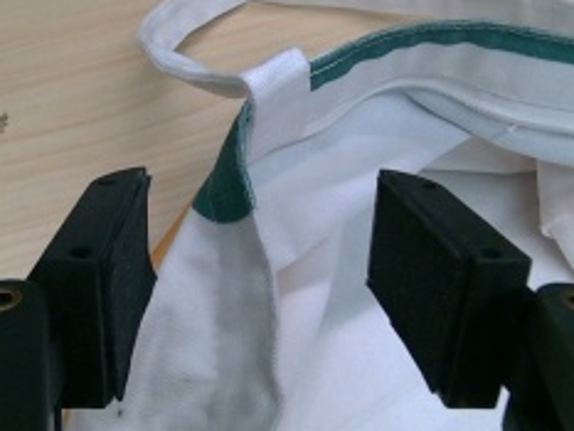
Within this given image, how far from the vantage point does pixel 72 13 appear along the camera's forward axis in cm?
31.3

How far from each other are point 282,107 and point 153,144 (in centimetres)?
13.5

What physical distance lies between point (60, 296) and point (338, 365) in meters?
0.171

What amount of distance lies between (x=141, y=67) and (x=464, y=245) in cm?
25.8

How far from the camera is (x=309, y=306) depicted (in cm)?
21.1

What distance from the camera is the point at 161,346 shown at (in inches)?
5.46

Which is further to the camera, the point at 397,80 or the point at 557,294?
the point at 397,80

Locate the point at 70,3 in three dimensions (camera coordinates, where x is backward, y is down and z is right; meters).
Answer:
(-0.317, -0.132, -0.134)

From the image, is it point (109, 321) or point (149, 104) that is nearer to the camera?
point (109, 321)

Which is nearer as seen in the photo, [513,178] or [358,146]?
[358,146]

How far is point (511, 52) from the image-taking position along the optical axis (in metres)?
0.195

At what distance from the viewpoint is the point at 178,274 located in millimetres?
149

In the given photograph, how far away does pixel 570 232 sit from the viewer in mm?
259

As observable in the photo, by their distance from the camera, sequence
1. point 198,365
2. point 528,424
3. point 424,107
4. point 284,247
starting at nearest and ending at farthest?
point 528,424, point 198,365, point 284,247, point 424,107

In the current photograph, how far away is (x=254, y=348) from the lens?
0.450 ft

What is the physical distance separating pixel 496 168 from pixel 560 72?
8.8 centimetres

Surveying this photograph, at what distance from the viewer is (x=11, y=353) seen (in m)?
0.060

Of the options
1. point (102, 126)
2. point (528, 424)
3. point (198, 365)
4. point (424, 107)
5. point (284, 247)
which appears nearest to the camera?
point (528, 424)

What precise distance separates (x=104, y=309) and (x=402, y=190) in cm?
5.8

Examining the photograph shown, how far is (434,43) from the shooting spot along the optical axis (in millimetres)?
187

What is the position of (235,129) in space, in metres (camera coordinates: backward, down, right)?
(-0.146, -0.024, -0.014)

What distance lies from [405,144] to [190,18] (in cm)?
16.2

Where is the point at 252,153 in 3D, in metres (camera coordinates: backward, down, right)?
(-0.167, -0.019, -0.011)
